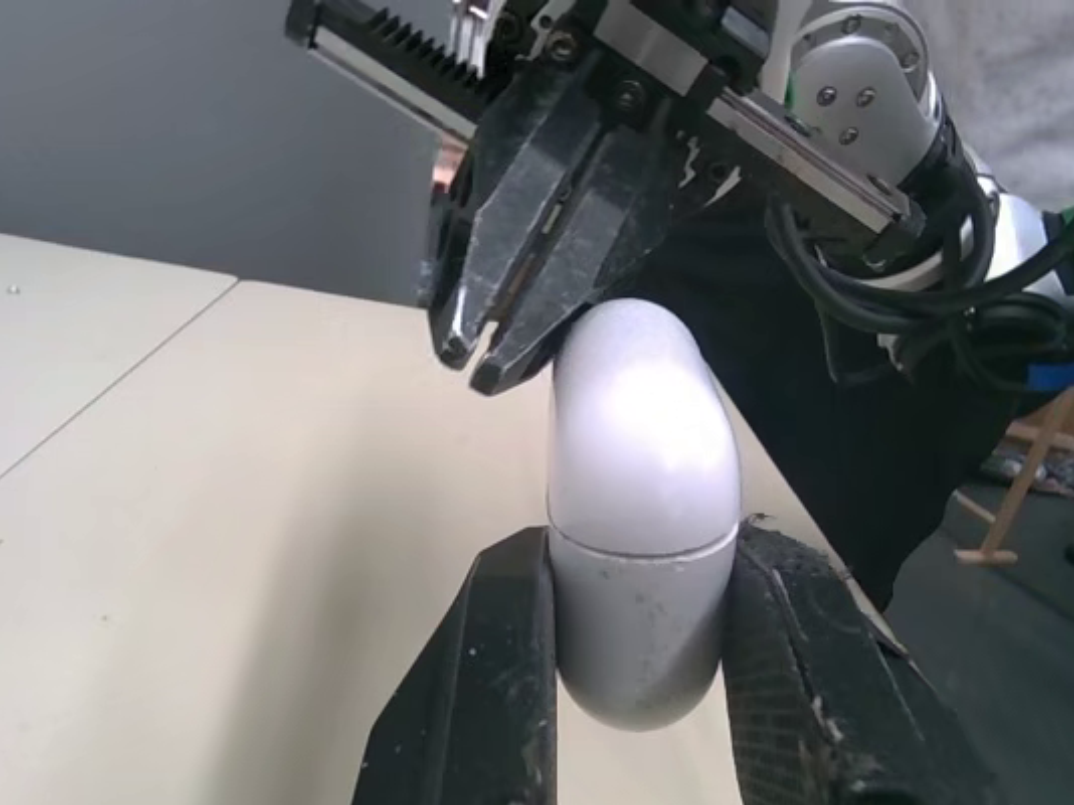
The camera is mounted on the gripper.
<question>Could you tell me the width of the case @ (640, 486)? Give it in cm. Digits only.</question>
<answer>2.0</answer>
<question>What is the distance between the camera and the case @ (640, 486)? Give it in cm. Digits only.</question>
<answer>7.7</answer>
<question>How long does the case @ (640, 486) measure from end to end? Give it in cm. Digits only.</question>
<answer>4.9</answer>
